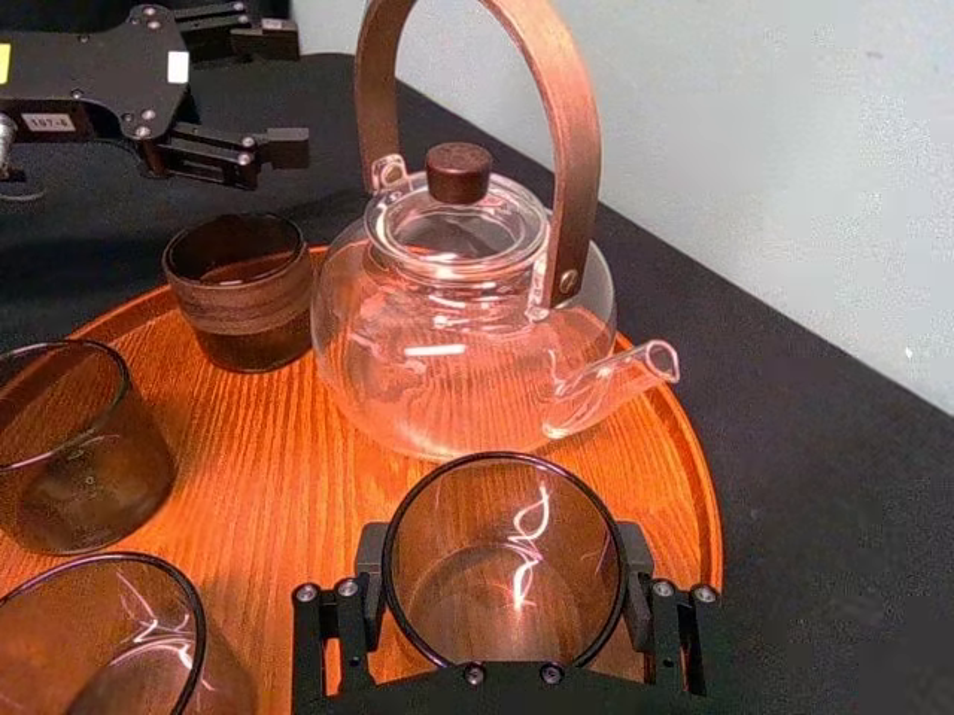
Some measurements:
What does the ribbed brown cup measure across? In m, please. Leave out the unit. 0.068
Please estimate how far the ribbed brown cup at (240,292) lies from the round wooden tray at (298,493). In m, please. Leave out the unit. 0.099
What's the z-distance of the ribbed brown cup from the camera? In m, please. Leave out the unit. 0.278
